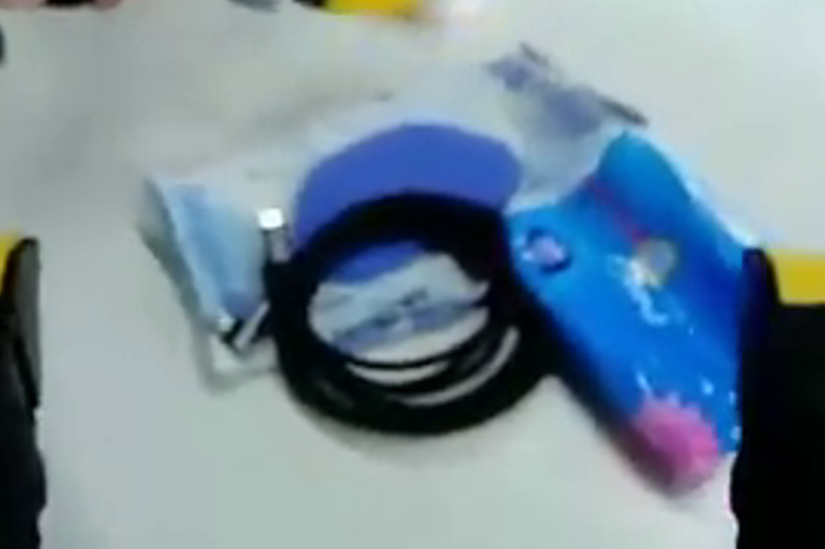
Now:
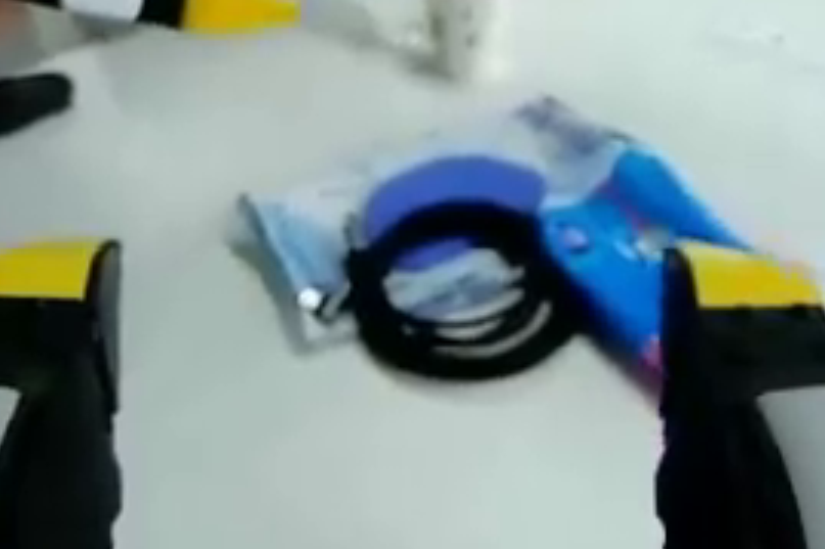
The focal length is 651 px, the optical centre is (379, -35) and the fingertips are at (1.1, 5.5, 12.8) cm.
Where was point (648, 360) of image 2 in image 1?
[627, 408]
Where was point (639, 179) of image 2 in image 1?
[634, 174]
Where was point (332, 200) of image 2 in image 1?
[262, 185]
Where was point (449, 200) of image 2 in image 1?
[397, 193]
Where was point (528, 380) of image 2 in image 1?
[483, 436]
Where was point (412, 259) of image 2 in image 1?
[349, 268]
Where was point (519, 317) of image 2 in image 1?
[474, 356]
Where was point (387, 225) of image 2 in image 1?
[321, 224]
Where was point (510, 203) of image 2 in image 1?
[473, 198]
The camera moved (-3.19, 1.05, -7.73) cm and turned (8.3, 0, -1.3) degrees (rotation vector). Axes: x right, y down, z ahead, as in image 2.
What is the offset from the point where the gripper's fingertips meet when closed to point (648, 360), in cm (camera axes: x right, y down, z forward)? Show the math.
Same point in image 1: (627, 408)
Lens distortion: too large to triangulate
Estimated depth ≈ 21.5 cm
Right of the camera ≈ 11.1 cm
Down from the camera ≈ 16.3 cm
From the fingertips = (right, down, depth) - fingertips = (11.1, 16.3, 21.5) - (1.1, 5.5, 12.8) = (10.0, 10.8, 8.7) cm
Would closing now pinch that exact spot? no
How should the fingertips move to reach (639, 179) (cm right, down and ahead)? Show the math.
Same point in image 1: (634, 174)
Lens distortion: noticeable, but triangulation still works here
With the camera's turn undone = (634, 174) rotated by (-8.3, 0, 1.3) degrees = (643, 290)
Disparity in y = 290 - 179 = 111 px
Pixels from centre = 290 - (-35) = 325 px
Depth = (focal length · move down - pixels from centre · move ahead) / disparity = (651 · 1.05 - 325 · (-7.73)) / 111 = (683.55 - (-2512.25)) / 111 = 3195.8 / 111 = 28.8 cm
Right of the camera ≈ 12.7 cm
Down from the camera ≈ 10.4 cm
From the fingertips = (right, down, depth) - fingertips = (12.7, 10.4, 28.8) - (1.1, 5.5, 12.8) = (11.6, 4.9, 16.0) cm
Would closing now pinch that exact spot? no
